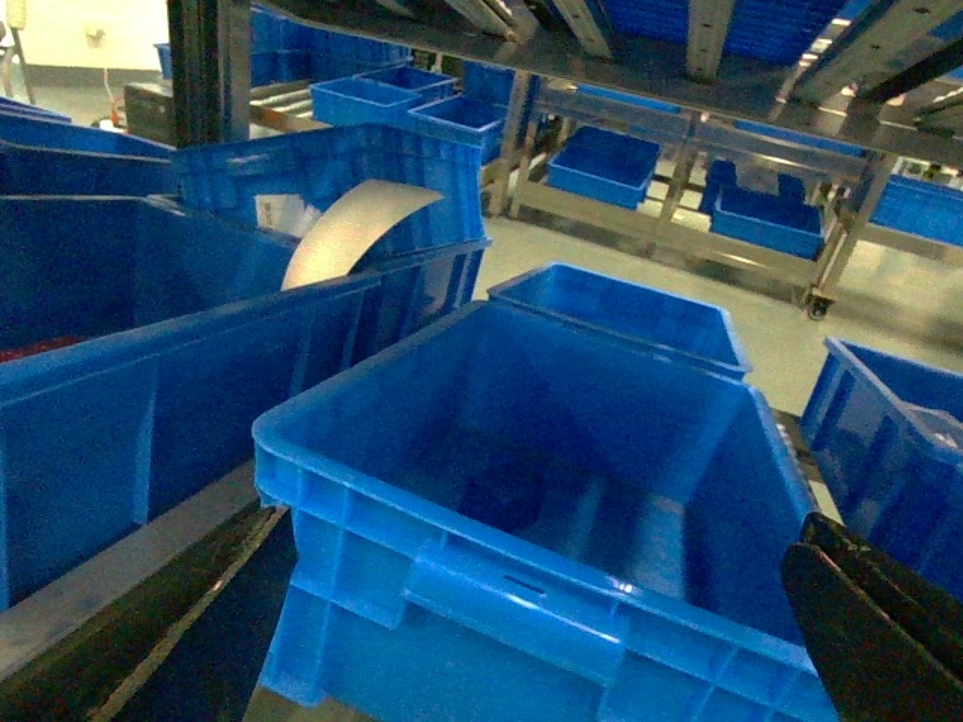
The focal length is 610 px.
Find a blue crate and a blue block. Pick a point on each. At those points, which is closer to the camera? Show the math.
Blue crate: at (884, 414), depth ≈ 71.0 cm
Blue block: at (689, 331), depth ≈ 102.6 cm
Compare the depths: 71.0 < 102.6
Closer to the camera: blue crate
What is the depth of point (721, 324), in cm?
92.5
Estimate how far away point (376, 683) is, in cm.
33.3
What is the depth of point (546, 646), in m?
0.267
